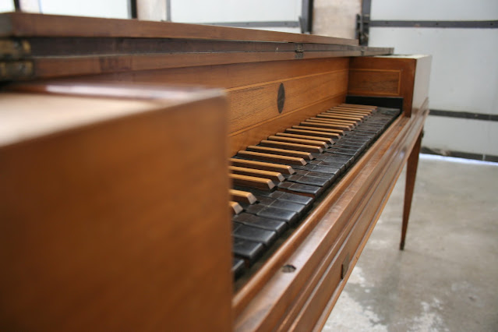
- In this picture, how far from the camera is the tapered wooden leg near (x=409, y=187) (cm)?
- 294.1 cm
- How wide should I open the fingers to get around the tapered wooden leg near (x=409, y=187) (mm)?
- 43 mm
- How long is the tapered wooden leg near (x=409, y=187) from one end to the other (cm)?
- 56.0 cm
